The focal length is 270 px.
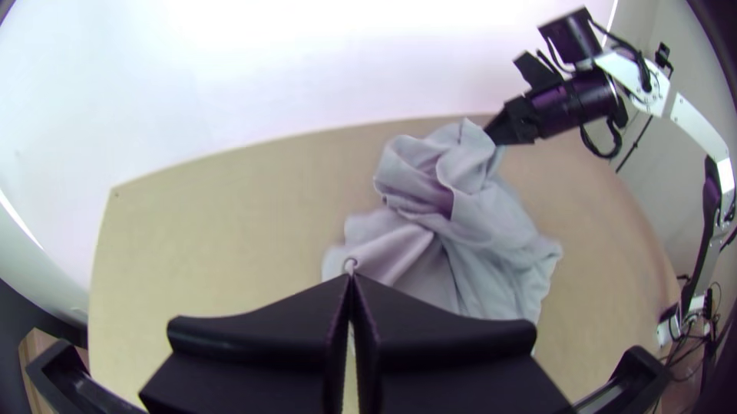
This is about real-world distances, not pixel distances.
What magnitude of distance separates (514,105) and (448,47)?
255mm

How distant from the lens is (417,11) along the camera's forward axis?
33.8cm

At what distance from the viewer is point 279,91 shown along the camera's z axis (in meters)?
0.38

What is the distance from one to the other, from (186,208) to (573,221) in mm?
641

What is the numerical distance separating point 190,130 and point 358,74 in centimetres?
29.5

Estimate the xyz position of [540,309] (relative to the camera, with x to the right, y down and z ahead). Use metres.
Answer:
(0.240, 0.126, 0.257)

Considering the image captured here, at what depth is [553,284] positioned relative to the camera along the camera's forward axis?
0.28 meters

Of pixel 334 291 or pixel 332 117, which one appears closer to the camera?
pixel 334 291

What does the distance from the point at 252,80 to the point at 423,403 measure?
16.54 inches

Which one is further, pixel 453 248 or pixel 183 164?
pixel 183 164

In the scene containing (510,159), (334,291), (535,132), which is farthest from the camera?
(510,159)

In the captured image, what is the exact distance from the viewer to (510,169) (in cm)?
42.2

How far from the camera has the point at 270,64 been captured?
1.112ft

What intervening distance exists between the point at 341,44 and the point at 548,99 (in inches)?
11.97

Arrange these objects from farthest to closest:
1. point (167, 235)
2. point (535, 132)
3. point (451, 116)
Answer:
point (451, 116)
point (167, 235)
point (535, 132)

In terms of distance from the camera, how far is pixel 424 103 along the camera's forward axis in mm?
498

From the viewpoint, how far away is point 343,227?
327mm

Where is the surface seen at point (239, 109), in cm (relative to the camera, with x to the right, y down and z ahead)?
(-17.8, -16.1, 37.3)

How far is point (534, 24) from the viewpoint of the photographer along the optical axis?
39.6 centimetres

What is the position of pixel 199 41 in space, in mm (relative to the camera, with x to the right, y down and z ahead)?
(-209, -232, 264)

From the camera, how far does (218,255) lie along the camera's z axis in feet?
0.95

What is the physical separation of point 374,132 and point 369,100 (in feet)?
0.20

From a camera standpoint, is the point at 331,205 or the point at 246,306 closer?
the point at 246,306
